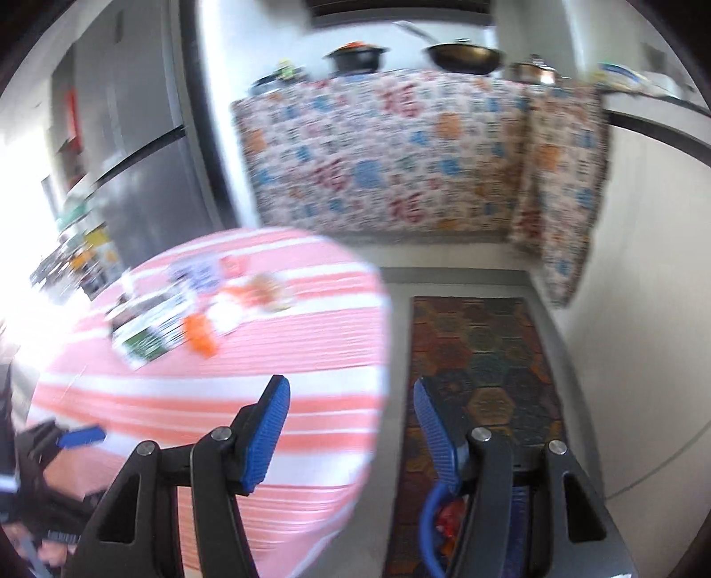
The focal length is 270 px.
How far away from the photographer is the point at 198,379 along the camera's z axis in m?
0.26

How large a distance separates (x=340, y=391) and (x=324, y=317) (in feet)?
0.34

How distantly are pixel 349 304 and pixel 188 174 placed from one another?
0.95m

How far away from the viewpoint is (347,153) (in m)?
0.77

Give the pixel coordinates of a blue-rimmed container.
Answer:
(429, 511)

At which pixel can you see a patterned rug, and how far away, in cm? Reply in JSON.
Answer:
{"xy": [480, 356], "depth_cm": 78.9}

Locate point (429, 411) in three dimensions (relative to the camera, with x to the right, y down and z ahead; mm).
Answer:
(28, 37, 90)

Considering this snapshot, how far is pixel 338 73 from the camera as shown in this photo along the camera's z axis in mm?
815

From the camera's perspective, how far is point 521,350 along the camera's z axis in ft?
2.55

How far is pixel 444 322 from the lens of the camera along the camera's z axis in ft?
3.04

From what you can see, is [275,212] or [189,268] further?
[275,212]

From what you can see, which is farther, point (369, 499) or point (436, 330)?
point (436, 330)

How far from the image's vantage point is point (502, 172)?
709 mm

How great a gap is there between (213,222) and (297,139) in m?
0.47

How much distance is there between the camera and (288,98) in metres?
0.66

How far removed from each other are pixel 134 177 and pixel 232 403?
1264mm

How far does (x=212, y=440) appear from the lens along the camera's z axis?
0.225ft

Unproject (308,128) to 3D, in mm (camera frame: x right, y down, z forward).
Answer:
(-133, -568, 728)

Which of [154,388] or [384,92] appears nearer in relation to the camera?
[154,388]
